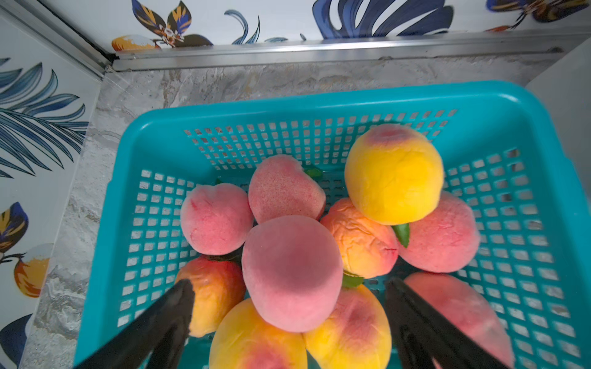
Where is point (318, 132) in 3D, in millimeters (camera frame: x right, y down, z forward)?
(27, -39, 199)

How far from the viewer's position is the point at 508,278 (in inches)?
6.57

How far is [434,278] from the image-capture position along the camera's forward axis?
180 millimetres

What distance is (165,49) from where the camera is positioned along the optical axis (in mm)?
368

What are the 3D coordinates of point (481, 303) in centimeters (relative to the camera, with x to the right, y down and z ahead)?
(14.9, 9.4, 16.1)

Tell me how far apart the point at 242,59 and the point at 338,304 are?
0.34 metres

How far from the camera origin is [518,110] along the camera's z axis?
6.11 inches

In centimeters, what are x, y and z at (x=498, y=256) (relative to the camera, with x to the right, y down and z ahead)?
(17.7, 6.5, 17.5)

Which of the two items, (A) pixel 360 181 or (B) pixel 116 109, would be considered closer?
(A) pixel 360 181

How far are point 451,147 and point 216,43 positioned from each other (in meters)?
0.37

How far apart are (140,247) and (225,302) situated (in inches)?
3.52

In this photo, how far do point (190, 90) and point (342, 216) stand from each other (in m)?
0.29

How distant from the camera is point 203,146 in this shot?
0.22 metres

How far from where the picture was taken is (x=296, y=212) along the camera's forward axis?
0.19 meters

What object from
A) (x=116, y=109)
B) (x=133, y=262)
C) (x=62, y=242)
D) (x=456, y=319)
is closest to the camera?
(x=456, y=319)

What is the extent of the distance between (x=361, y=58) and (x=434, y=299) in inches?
11.82

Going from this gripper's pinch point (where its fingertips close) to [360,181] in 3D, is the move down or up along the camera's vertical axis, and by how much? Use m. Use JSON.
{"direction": "up", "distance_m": 0.046}

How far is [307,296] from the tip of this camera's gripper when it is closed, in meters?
0.03

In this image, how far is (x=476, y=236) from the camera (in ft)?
0.54

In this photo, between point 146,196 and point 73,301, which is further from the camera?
point 73,301

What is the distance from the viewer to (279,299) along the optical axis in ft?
0.40

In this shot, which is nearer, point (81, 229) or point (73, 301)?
point (73, 301)

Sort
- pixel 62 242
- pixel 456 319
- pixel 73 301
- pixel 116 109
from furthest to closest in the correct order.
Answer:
pixel 116 109 → pixel 62 242 → pixel 73 301 → pixel 456 319

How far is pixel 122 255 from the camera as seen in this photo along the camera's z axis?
17.0 cm

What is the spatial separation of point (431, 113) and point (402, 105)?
1.20 inches

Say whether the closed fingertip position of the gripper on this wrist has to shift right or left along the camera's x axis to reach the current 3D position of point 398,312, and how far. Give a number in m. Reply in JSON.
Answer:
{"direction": "right", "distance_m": 0.045}

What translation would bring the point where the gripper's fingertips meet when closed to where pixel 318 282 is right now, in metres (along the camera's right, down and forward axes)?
(0.016, 0.011, 0.030)
